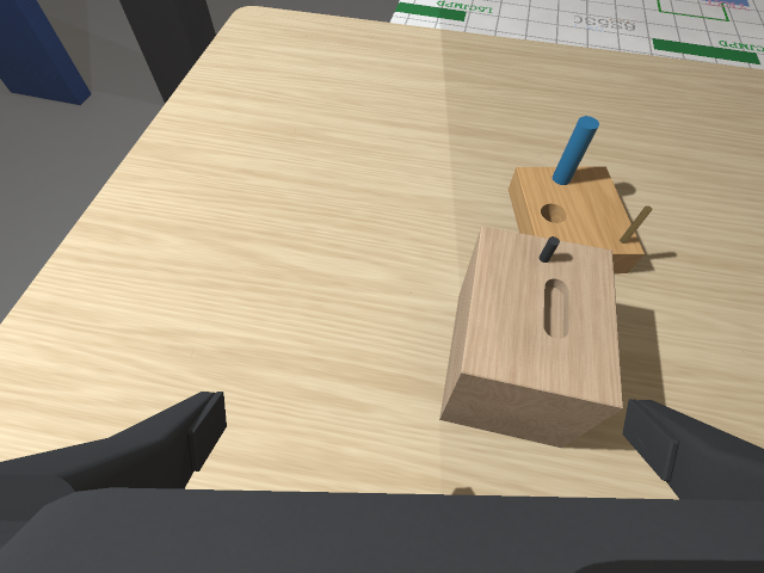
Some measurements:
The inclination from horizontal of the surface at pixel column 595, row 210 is 0 deg.
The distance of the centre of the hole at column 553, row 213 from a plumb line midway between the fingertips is 17.7 centimeters.
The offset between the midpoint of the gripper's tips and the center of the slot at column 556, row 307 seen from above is 8.6 centimeters.
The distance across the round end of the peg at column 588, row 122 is 1.2 centimeters.
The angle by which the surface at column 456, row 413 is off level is 90 deg.
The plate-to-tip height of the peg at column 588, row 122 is 4.3 centimeters.
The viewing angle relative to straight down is 33 deg.
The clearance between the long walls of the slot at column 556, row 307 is 1.0 centimeters.
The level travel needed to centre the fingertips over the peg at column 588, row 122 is 20.9 centimeters.
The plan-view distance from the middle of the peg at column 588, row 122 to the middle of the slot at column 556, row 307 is 12.9 centimeters.
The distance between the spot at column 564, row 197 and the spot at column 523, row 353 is 14.5 centimeters.
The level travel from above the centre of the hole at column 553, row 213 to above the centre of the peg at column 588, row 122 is 3.2 centimeters.
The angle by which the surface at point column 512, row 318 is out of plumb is 90 deg.
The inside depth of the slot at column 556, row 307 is 0.6 centimeters.
